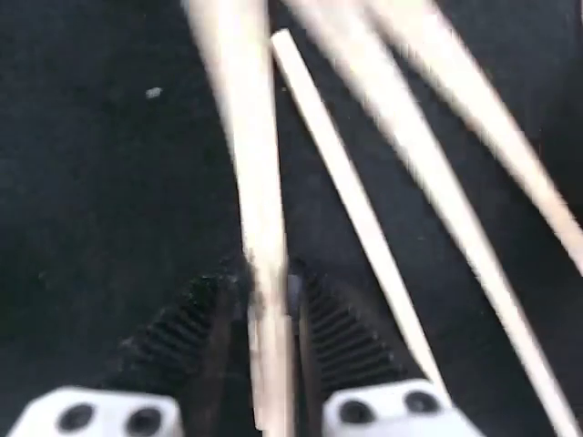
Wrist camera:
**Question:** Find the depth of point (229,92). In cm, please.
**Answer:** 10.7 cm or so.

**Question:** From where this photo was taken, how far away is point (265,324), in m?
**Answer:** Approximately 0.128 m.

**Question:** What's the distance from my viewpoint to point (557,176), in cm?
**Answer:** 11.5 cm.

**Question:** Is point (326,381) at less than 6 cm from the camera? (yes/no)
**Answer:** No.

